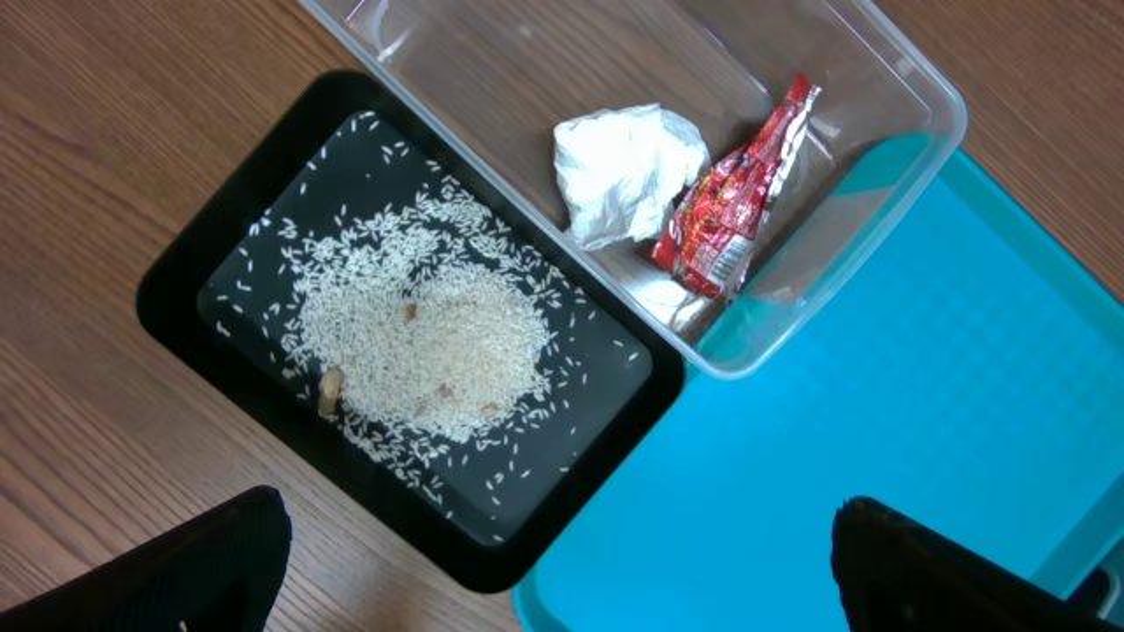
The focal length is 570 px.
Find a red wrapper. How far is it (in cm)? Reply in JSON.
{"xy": [742, 185], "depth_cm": 33.2}
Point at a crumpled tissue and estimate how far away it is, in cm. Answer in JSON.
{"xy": [617, 167], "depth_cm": 31.8}
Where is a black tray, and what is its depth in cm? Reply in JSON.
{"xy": [174, 302], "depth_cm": 33.3}
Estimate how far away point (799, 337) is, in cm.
37.3
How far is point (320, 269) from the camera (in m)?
0.351
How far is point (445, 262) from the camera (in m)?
0.355
